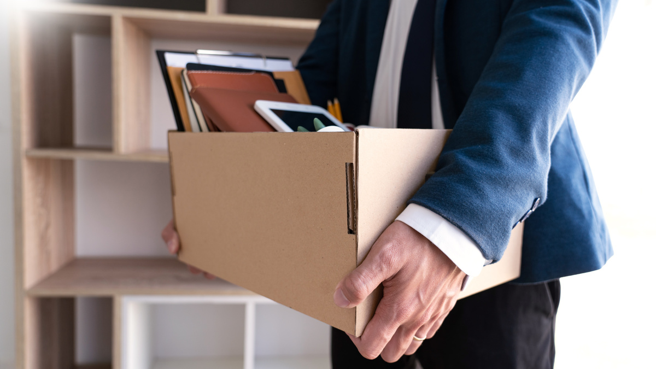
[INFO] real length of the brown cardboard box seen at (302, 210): 39 centimeters
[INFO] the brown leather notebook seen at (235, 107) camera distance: 73 centimeters
